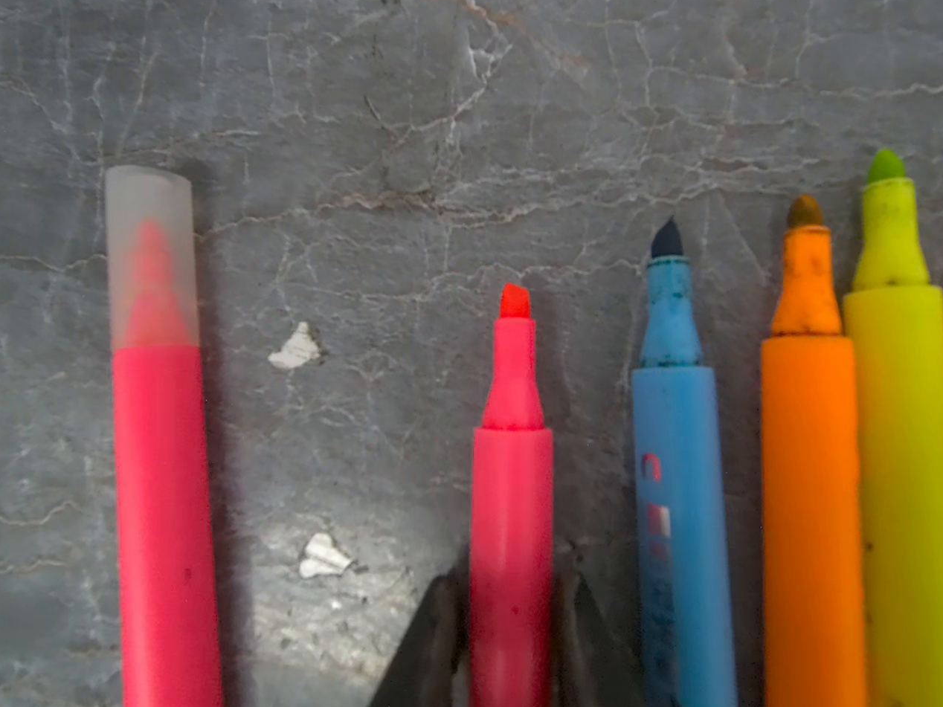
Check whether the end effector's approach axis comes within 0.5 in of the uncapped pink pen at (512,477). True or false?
false
